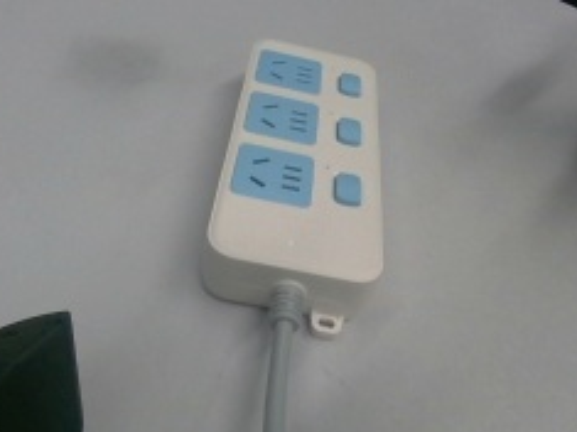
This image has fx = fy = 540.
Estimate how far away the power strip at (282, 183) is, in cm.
23.3
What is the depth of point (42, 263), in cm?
21.8
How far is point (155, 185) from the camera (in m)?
0.26
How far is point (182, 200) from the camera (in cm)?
25.3
